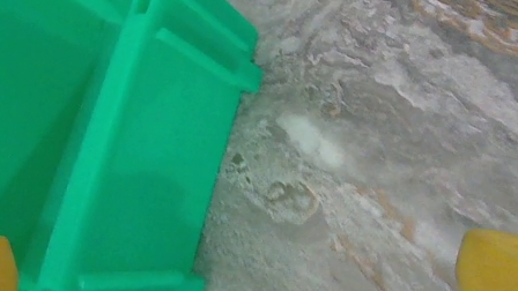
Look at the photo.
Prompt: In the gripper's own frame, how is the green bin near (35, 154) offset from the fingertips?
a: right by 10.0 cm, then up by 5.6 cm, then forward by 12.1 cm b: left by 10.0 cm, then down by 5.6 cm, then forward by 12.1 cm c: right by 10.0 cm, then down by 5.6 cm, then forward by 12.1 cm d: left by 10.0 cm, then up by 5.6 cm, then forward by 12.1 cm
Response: b

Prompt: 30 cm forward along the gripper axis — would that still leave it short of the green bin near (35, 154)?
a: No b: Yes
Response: a

